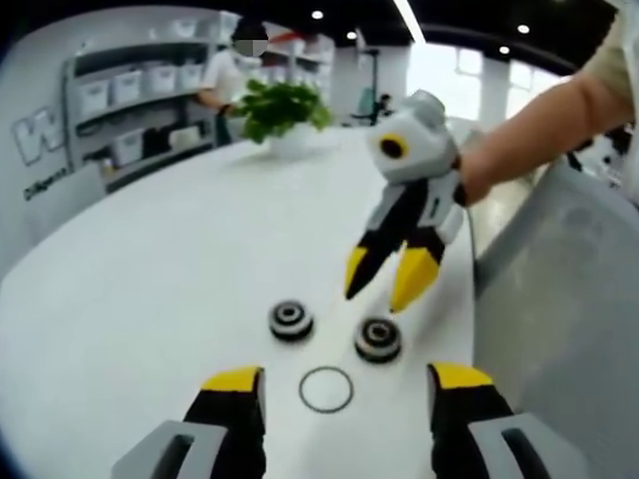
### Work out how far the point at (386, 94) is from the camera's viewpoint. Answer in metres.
3.915

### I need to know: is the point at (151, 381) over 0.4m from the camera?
no

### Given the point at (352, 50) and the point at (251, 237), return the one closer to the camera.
point at (251, 237)

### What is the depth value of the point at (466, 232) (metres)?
0.381

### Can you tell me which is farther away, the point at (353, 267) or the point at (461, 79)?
point at (461, 79)

